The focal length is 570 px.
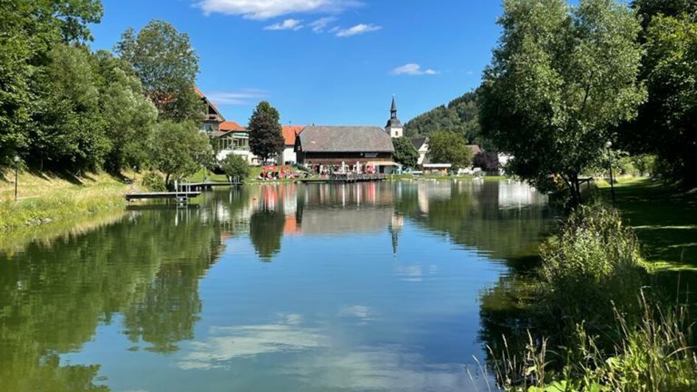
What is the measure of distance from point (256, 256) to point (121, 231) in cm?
965

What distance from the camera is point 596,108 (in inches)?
799

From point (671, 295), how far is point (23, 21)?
119 ft

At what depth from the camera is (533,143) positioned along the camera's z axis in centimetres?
2175

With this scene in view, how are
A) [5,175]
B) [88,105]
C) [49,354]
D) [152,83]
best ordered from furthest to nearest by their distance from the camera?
[152,83]
[88,105]
[5,175]
[49,354]

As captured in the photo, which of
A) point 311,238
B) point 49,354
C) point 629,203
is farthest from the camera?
point 629,203

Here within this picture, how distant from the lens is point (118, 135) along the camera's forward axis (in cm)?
4831

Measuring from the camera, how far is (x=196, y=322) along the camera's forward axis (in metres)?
11.1

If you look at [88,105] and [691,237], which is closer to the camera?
[691,237]

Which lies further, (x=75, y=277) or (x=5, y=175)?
(x=5, y=175)

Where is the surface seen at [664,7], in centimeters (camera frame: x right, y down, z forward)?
(1767, -1051, 3167)

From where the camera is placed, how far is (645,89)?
21875 millimetres

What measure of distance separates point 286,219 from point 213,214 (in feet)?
18.5

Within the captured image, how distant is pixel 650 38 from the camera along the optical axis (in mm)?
25156

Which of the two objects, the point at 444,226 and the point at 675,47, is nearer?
the point at 675,47

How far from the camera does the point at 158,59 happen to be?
6375 cm

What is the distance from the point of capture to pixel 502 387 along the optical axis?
7.63 metres

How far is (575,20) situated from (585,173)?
626 cm

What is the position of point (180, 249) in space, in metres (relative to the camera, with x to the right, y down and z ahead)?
(-6.07, 1.93, 20.55)

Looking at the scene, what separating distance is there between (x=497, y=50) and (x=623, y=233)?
1389 centimetres

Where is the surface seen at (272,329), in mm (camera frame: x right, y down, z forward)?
(-1440, 2511, 10711)

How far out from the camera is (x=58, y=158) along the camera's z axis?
4131cm

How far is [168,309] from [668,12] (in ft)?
104
